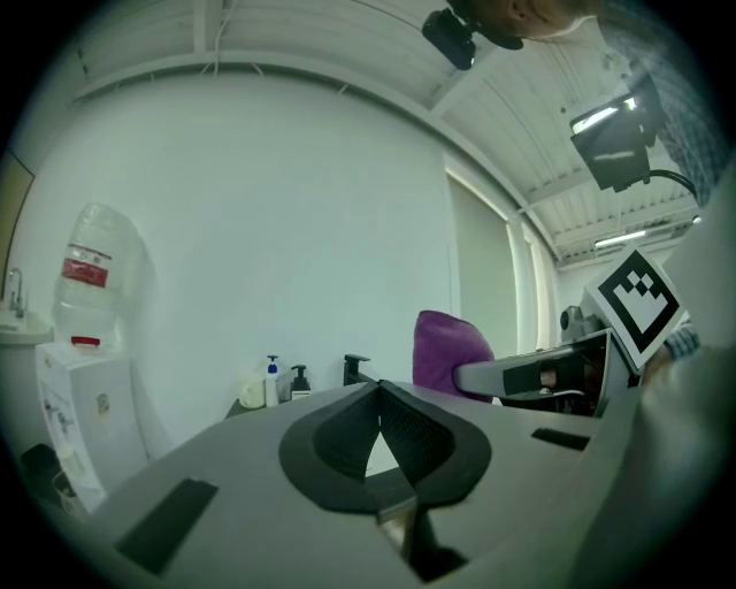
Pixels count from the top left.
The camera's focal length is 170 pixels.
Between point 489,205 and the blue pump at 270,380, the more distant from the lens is point 489,205.
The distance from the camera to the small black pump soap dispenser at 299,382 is 22.6 inches.
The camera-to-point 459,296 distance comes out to 40.8 inches.
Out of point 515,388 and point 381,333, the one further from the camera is point 381,333.
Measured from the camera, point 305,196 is 27.0 inches away.
